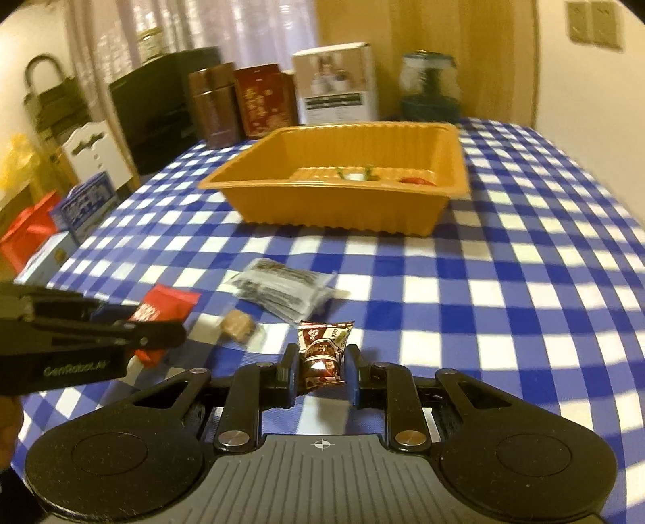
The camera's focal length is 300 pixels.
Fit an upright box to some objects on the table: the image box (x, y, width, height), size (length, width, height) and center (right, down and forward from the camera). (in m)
1. clear plastic packet: [227, 258, 108, 51]; [0.078, 0.035, 0.023]; [-0.034, 0.019, 0.237] m
2. clear plastic packet: [237, 286, 96, 38]; [0.083, 0.030, 0.017]; [-0.036, 0.031, 0.228] m
3. clear plastic packet: [237, 281, 78, 31]; [0.075, 0.012, 0.019]; [-0.041, 0.028, 0.230] m

